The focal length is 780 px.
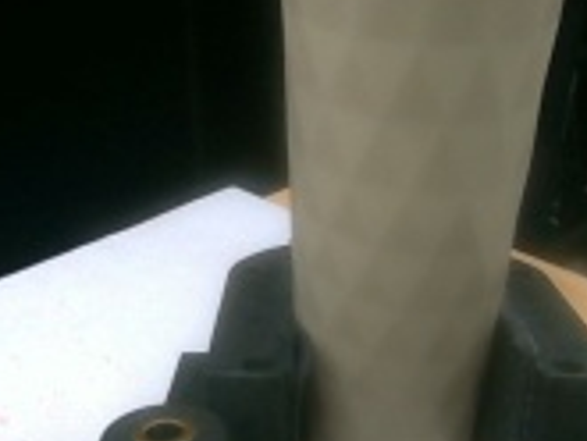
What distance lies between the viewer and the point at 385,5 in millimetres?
64

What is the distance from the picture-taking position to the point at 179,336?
44.8 cm

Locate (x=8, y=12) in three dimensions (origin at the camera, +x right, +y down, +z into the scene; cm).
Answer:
(-38.7, -28.2, 109.8)

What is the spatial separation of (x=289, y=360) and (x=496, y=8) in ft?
0.12

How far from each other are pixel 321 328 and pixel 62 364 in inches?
14.64

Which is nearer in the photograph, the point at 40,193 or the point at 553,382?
the point at 553,382

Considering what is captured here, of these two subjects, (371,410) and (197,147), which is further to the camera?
(197,147)

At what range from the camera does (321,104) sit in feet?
0.23

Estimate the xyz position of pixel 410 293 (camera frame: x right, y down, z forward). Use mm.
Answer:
(12, 7, 76)

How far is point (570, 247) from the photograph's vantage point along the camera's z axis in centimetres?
182.3

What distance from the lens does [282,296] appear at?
0.09 m

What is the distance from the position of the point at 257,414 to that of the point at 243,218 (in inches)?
20.06

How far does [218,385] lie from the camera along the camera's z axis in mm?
75

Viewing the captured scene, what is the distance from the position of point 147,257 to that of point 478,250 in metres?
0.47

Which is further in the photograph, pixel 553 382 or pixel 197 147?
pixel 197 147

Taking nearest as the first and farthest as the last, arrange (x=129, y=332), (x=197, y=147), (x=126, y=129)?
(x=129, y=332)
(x=126, y=129)
(x=197, y=147)

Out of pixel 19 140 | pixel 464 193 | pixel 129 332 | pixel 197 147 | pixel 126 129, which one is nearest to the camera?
pixel 464 193

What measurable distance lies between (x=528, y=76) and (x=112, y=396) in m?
0.36

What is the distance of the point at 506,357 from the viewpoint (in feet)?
0.27

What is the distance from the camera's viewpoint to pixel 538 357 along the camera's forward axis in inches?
2.97

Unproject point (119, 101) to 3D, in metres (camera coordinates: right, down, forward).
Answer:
(-0.278, -0.188, 1.274)

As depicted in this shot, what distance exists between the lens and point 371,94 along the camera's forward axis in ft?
0.22
